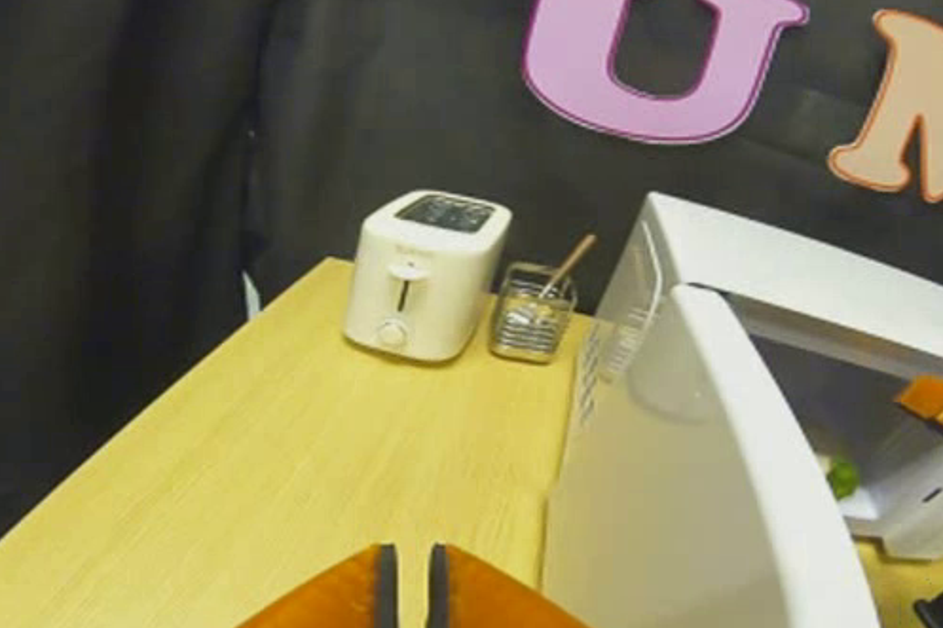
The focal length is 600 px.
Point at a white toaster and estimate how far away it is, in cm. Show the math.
Pixel: (437, 234)
Opposite edges: (355, 258), (489, 289)
Size in pixels = √((489 − 355)² + (289 − 258)²) = 138 px
Real size ≈ 13.0 cm
Distance from the camera = focal length × real size / size in pixels = 600 × 13.0 / 138 = 56.5 cm
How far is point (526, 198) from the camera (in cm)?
71.7
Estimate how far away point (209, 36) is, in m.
0.570
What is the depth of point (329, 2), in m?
0.619
